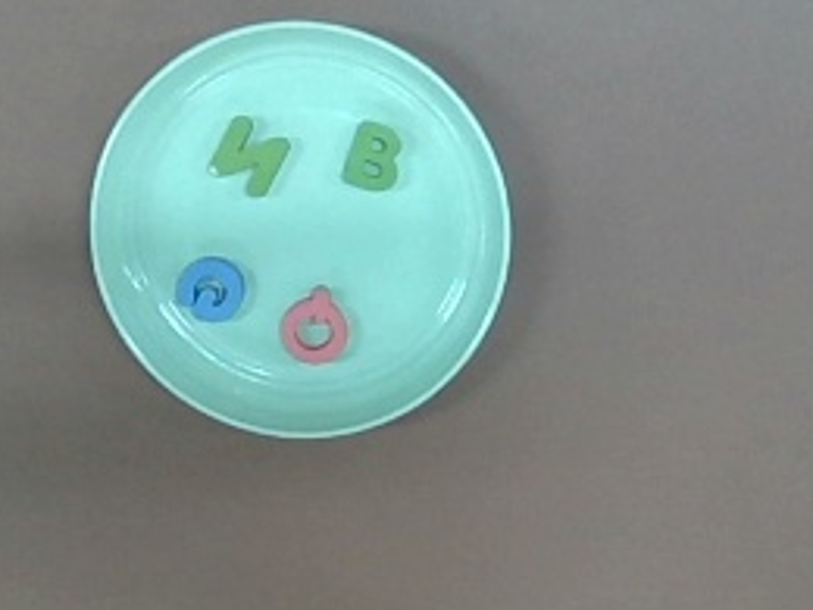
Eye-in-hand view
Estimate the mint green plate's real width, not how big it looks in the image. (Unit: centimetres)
19.6 cm.
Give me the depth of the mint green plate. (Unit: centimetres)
58.7 cm.
